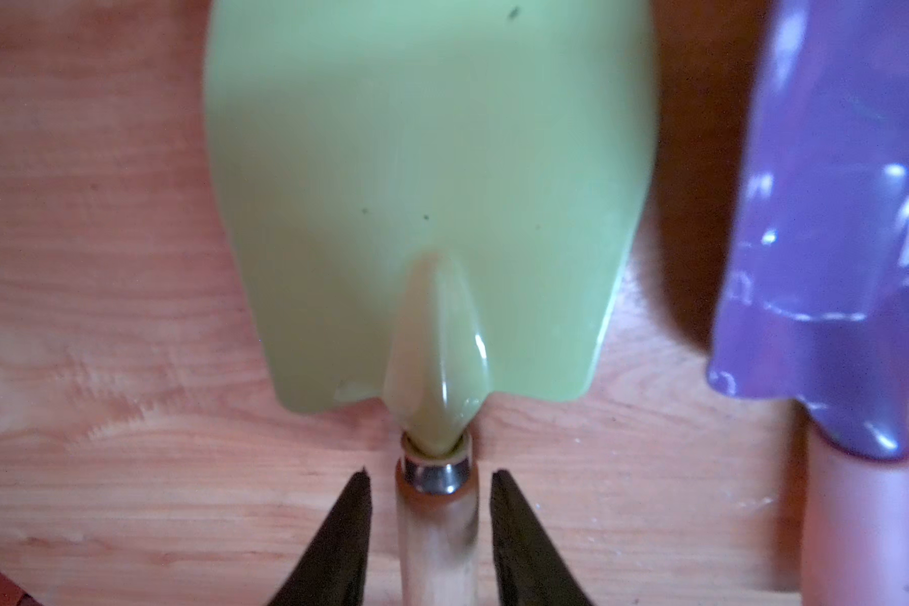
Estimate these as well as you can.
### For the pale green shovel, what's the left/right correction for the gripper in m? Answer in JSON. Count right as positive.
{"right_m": 0.001}

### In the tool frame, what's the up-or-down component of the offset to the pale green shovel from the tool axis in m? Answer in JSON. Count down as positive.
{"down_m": -0.084}

